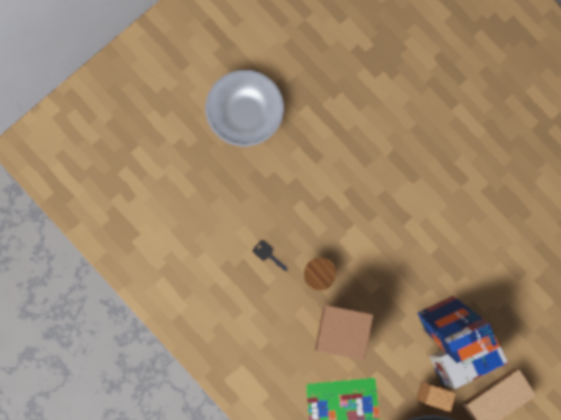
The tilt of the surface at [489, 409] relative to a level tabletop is 0 deg.
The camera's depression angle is 81 deg.
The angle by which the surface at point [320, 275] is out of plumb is 90 deg.
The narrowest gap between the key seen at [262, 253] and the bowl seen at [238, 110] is 0.116m.
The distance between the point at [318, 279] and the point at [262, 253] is 0.083m.
